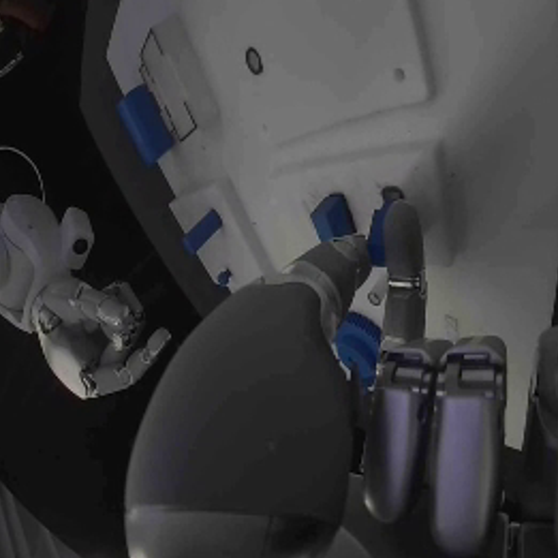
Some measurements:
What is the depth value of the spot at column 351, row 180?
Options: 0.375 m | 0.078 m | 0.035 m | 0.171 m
0.171 m
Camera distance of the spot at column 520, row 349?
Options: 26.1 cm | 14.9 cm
14.9 cm
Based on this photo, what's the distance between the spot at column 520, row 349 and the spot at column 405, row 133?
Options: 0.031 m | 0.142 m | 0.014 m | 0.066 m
0.142 m
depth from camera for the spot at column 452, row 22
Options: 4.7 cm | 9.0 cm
9.0 cm
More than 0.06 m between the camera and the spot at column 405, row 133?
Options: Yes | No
Yes
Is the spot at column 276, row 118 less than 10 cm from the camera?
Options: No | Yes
No
